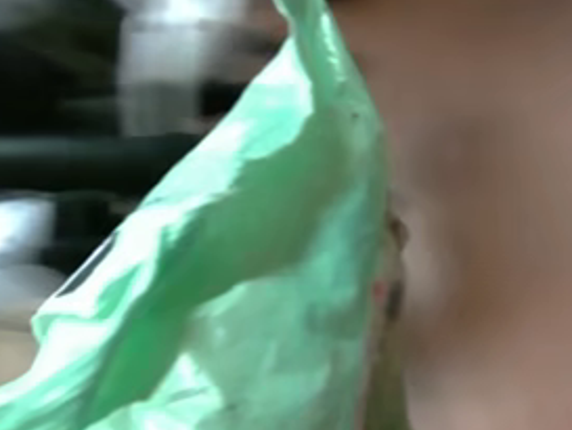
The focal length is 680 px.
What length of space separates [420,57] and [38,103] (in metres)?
0.264

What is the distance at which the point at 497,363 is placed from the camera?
0.358 m

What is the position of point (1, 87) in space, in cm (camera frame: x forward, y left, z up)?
(31.7, 13.5, 6.1)

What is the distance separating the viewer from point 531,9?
41.7 centimetres

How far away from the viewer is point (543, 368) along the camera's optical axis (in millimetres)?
339

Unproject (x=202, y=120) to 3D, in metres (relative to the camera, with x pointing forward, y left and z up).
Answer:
(0.341, 0.042, 0.047)

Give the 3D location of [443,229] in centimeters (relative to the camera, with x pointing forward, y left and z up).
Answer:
(41.3, -9.4, -0.9)

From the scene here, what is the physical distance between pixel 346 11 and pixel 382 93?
0.333ft

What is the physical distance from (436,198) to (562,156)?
0.264 ft

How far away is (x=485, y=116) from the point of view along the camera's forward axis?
1.371 ft

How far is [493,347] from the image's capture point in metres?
0.363

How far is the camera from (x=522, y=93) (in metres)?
0.403

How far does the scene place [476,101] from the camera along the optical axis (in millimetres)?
425

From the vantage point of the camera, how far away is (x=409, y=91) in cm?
47.2

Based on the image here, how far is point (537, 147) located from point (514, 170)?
0.058 ft

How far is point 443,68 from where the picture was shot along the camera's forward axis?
456 mm
